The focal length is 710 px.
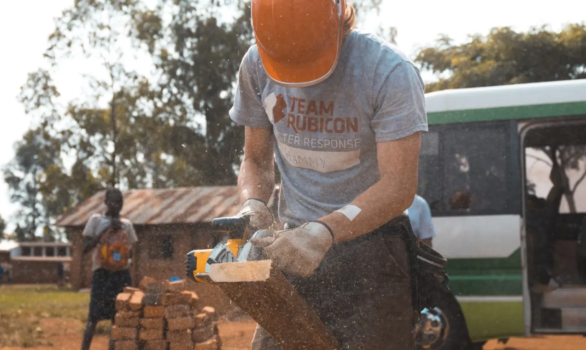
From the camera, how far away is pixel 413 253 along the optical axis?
89.2 inches

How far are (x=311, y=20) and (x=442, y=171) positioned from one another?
4718 millimetres

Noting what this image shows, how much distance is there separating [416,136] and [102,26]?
27.6m

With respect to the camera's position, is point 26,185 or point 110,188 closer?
point 110,188

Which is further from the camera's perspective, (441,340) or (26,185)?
(26,185)

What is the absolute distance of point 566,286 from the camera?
23.2ft

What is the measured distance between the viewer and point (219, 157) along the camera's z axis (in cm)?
2459

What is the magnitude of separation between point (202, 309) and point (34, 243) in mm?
47773

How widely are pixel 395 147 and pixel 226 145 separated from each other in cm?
2211

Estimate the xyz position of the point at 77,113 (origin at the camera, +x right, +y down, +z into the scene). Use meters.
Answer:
(-9.03, -2.58, 29.83)

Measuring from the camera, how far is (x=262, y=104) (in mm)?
2418

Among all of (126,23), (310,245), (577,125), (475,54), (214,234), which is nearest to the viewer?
(310,245)

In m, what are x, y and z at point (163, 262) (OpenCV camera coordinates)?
(-3.28, 2.22, 18.06)

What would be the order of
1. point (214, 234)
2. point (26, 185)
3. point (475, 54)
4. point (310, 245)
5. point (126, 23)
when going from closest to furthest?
point (310, 245) < point (214, 234) < point (475, 54) < point (126, 23) < point (26, 185)

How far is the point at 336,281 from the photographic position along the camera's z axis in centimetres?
220

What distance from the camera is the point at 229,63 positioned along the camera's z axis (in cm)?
2409

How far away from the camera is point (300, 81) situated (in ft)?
7.10

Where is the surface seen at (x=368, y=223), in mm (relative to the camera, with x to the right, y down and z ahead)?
(219, 142, 2072)

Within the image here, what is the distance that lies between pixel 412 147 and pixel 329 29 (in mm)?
423

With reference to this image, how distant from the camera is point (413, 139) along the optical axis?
6.88 ft

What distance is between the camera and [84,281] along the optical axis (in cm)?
2514

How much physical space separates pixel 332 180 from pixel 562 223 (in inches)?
223

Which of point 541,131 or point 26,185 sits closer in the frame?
point 541,131
